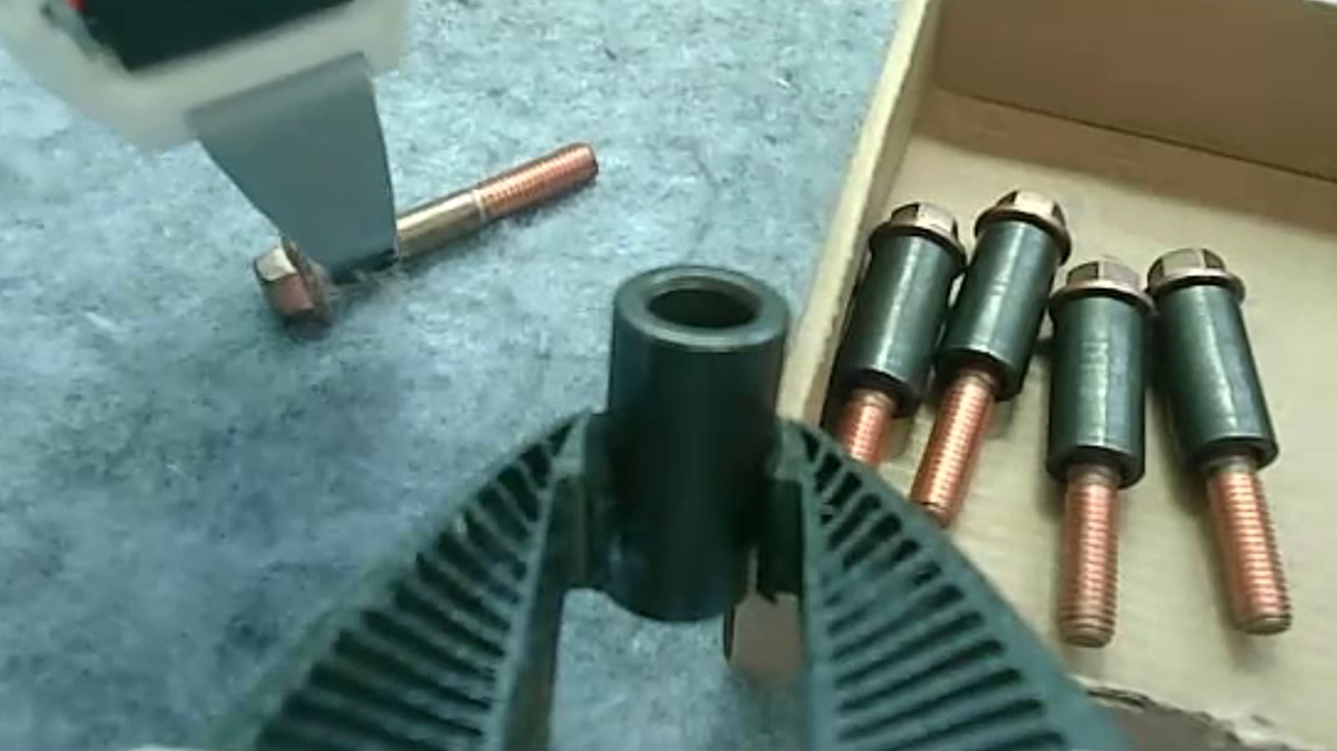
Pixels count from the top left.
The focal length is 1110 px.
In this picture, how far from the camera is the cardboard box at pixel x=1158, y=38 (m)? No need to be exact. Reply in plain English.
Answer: From the viewpoint of this photo, the cardboard box at pixel x=1158, y=38 is 0.25 m away.
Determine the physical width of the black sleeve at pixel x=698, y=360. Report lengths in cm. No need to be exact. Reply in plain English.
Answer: The true width of the black sleeve at pixel x=698, y=360 is 2 cm.
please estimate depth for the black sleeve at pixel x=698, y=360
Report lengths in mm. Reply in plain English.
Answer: From where the picture was taken, the black sleeve at pixel x=698, y=360 is about 113 mm away.
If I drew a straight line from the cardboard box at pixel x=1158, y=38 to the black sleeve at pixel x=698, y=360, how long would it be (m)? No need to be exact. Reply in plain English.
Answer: The 3D distance between the cardboard box at pixel x=1158, y=38 and the black sleeve at pixel x=698, y=360 comes to 0.18 m.
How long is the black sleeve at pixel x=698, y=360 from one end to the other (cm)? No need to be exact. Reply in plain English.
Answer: Along its longest axis, the black sleeve at pixel x=698, y=360 measures 4 cm.
